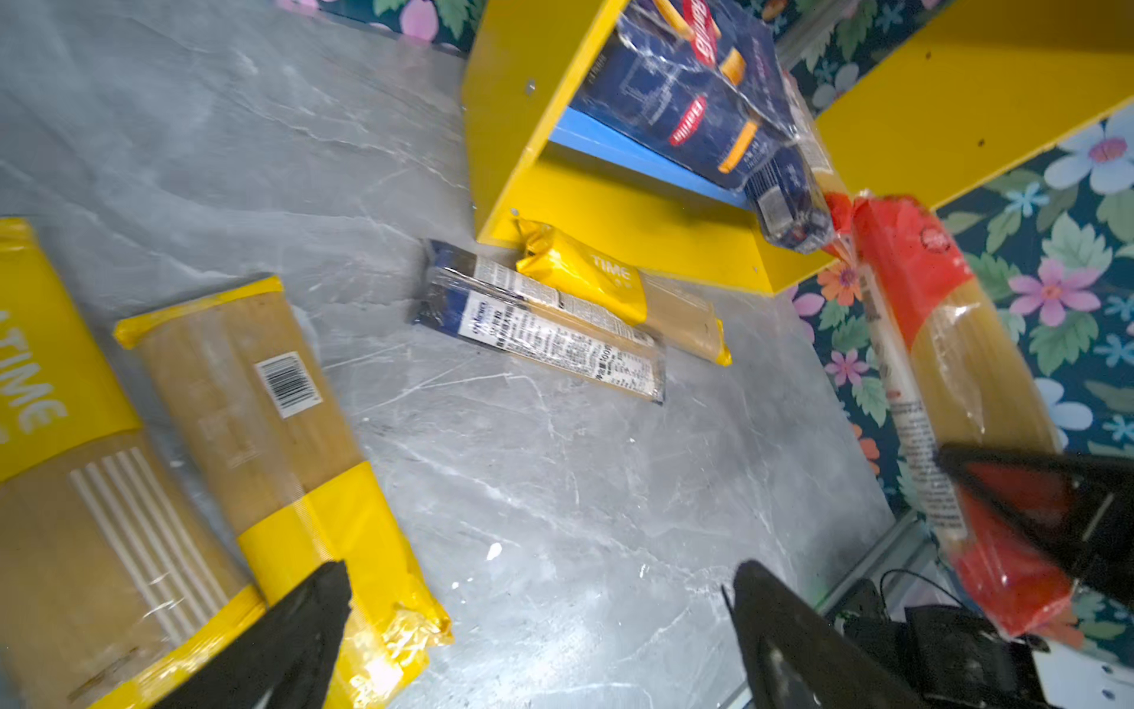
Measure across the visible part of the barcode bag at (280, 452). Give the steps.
True size: about 25.8 cm
Edges: (193, 301), (411, 680)
Apparent size = sqrt((411 - 193)^2 + (680 - 301)^2) = 437 px
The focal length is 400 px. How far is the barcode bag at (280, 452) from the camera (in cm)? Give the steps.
Distance from the camera = focal length * true size / apparent size = 400 * 25.8 / 437 = 23.6 cm
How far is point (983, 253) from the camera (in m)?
0.546
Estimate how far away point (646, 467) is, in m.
0.409
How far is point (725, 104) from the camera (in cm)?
30.7
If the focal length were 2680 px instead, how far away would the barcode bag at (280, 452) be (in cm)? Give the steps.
Distance from the camera = focal length * true size / apparent size = 2680 * 25.8 / 437 = 158.2 cm
